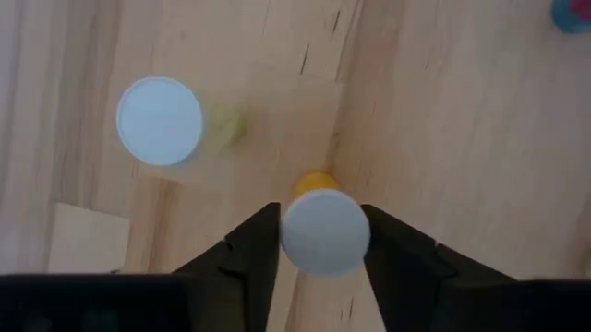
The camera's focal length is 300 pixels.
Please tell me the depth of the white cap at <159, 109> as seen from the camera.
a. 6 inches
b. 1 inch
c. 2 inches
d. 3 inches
d. 3 inches
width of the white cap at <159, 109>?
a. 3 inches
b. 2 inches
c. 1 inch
c. 1 inch
